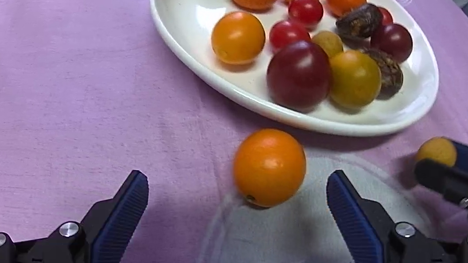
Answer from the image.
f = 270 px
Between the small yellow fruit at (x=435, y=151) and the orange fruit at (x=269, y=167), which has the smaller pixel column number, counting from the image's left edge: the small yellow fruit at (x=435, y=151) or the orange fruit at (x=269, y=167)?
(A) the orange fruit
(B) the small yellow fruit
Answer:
(A) the orange fruit
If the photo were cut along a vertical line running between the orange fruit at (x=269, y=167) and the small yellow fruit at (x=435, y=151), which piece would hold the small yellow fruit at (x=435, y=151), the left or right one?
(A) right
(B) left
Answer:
(A) right
